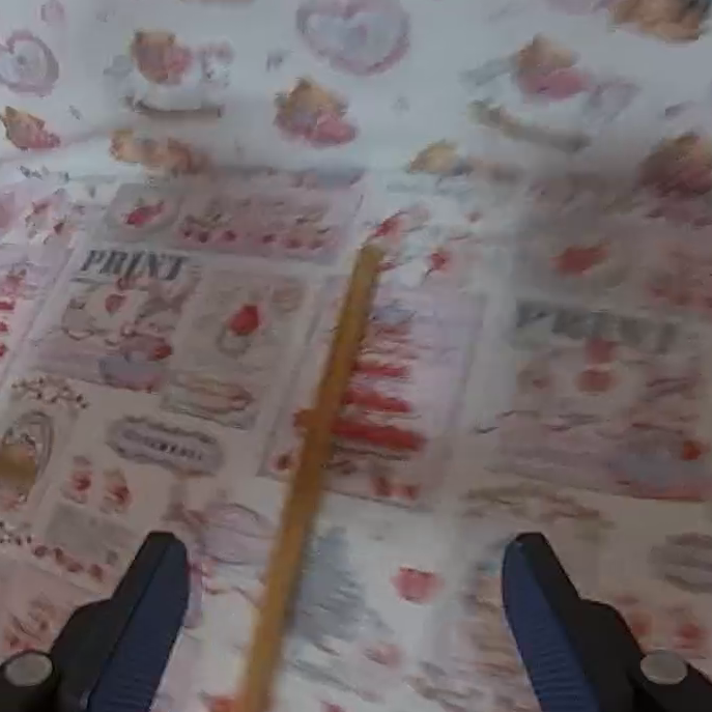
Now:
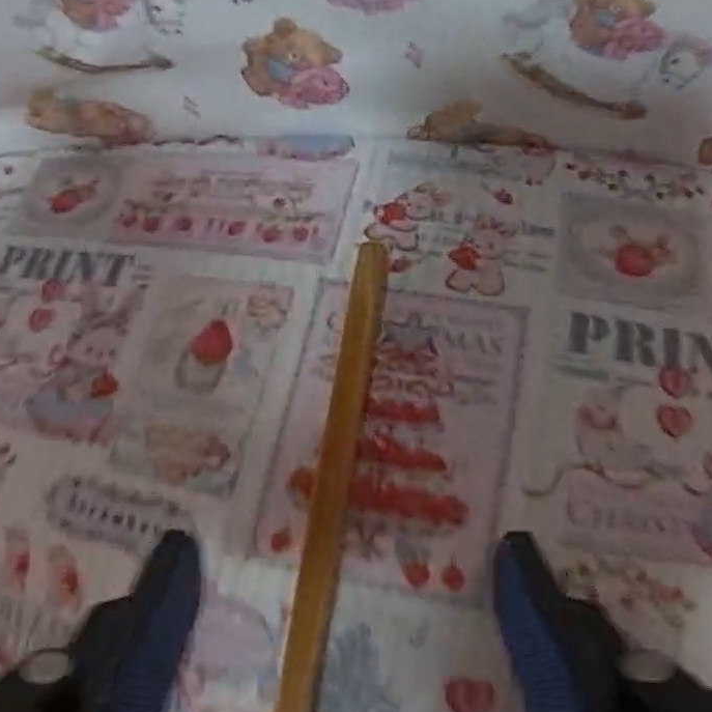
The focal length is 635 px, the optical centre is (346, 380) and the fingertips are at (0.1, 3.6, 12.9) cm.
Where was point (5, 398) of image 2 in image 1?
[82, 361]
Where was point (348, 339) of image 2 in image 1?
[345, 317]
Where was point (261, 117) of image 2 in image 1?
[291, 155]
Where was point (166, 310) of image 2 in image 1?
[212, 296]
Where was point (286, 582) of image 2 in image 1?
[283, 492]
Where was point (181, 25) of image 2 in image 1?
[228, 82]
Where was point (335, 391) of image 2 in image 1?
[331, 354]
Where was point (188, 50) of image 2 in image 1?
[234, 101]
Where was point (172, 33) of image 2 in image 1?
[222, 88]
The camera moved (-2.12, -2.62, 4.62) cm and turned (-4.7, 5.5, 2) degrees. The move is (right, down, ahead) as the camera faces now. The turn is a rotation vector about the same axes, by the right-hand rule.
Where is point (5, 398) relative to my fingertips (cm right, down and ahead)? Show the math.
In image 1: (82, 361)
Lens distortion: large, but it mostly cancels out here
With the camera's turn undone = (82, 361) rotated by (4.7, -5.5, -2) degrees = (4, 317)
Shift in y = 317 - 398 = -81 px
Pixels from centre = 317 - 380 = -63 px
Depth = (focal length * move down - pixels from centre * move ahead) / shift = (635 * (-2.62) - (-63) * 4.62) / (-81) = (-1663.7 - (-291.06)) / (-81) = -1372.64 / (-81) = 16.9 cm
Right of the camera: about -10.1 cm
Down from the camera: about 0.5 cm
Offset = (right, down, depth) - fingertips = (-10.1, 0.5, 16.9) - (0.1, 3.6, 12.9) = (-10.2, -3.1, 4.0) cm
Is that point where the fingertips would close? no
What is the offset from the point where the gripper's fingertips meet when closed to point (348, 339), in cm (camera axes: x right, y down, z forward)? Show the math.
In image 1: (345, 317)
Lens distortion: small
With the camera's turn undone = (345, 317) rotated by (4.7, -5.5, -2) degrees = (280, 265)
Shift in y = 265 - 339 = -74 px
Pixels from centre = 265 - 380 = -115 px
Depth = (focal length * move down - pixels from centre * move ahead) / shift = (635 * (-2.62) - (-115) * 4.62) / (-74) = (-1663.7 - (-531.3)) / (-74) = -1132.4 / (-74) = 15.3 cm
Right of the camera = (x - centre x) * depth / focal length = (348 - 346) * 15.3 / 635 = 0.0 cm
Down from the camera = (y - centre y) * depth / focal length = (339 - 380) * 15.3 / 635 = -1.0 cm
Offset = (right, down, depth) - fingertips = (0.0, -1.0, 15.3) - (0.1, 3.6, 12.9) = (-0.1, -4.6, 2.4) cm
Is that point where the fingertips would close? no
